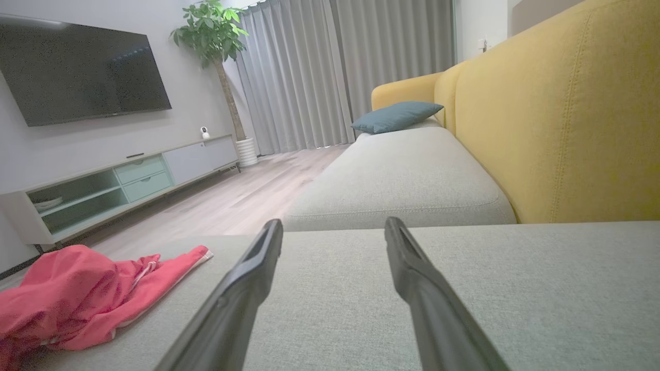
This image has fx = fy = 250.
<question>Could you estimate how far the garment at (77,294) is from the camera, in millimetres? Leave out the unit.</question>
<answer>283</answer>
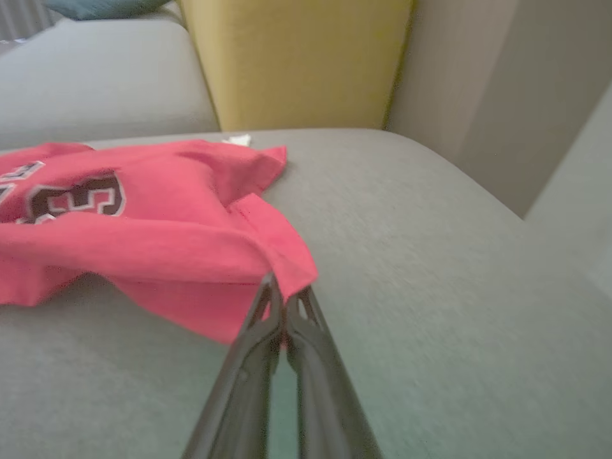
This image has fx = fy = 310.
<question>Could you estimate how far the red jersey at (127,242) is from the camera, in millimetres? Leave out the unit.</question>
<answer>138</answer>
